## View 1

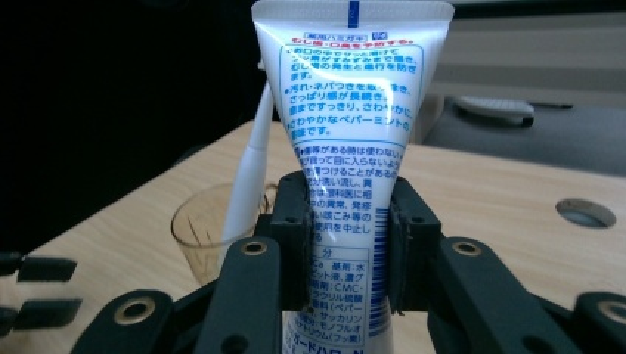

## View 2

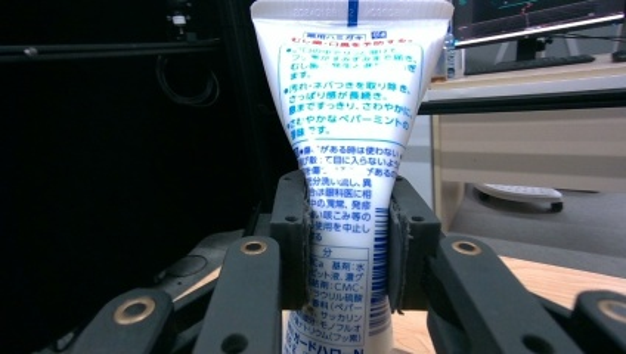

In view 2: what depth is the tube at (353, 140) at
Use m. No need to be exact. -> roughly 0.08 meters
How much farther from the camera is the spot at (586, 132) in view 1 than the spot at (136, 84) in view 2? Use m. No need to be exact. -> 0.27 meters
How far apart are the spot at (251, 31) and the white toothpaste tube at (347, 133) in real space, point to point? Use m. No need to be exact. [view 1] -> roughly 1.43 meters
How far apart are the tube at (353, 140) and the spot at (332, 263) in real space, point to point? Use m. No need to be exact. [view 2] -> roughly 0.03 meters
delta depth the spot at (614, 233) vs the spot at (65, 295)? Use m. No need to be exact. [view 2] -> roughly 0.20 meters
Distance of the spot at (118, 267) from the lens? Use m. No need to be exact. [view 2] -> roughly 1.23 meters
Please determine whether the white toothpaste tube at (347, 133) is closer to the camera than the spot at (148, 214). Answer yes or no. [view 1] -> yes
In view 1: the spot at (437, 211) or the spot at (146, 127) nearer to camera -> the spot at (437, 211)
